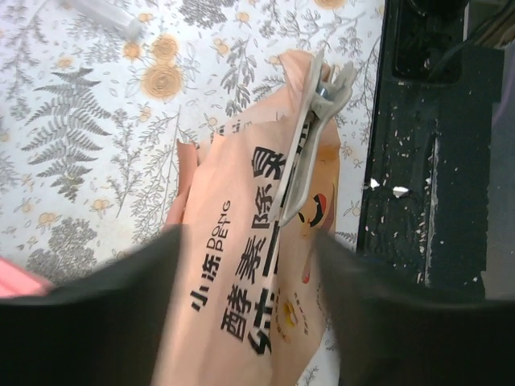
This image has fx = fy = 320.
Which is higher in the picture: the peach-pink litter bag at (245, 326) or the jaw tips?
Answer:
The jaw tips.
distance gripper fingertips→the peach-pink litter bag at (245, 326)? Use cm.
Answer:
4.2 centimeters.
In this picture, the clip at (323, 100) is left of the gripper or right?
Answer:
Right.
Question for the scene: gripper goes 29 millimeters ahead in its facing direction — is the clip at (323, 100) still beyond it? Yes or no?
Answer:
Yes.
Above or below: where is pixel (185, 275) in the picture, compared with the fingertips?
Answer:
Below.
